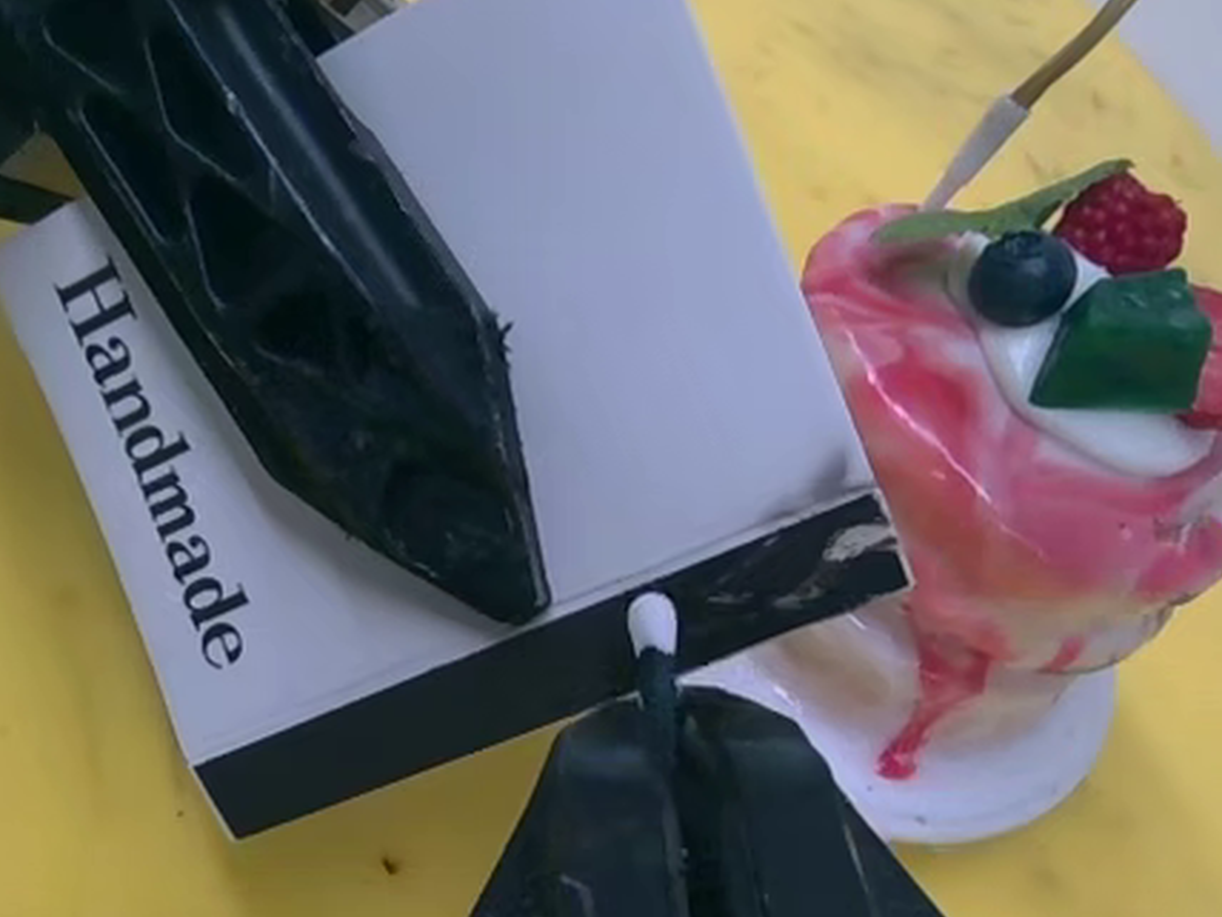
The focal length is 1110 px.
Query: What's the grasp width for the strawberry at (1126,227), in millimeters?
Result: 18
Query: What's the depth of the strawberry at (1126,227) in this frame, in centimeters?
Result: 16.6
